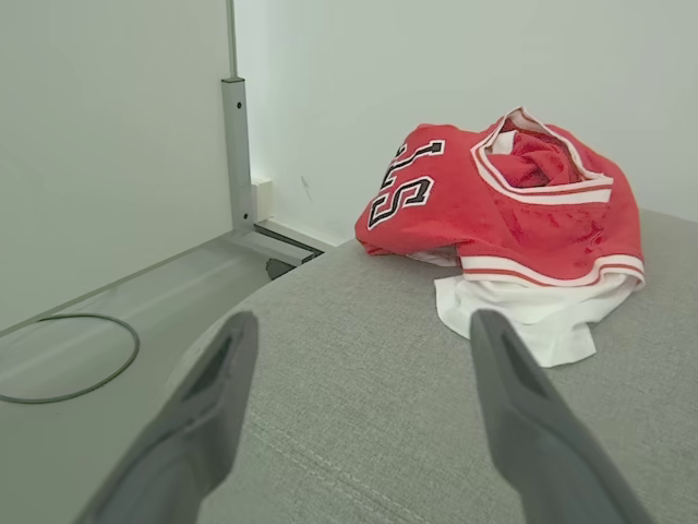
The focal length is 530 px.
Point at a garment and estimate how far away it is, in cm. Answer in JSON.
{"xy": [509, 213], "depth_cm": 40.4}
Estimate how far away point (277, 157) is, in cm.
110.2
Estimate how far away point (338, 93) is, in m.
0.955
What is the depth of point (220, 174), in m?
1.015
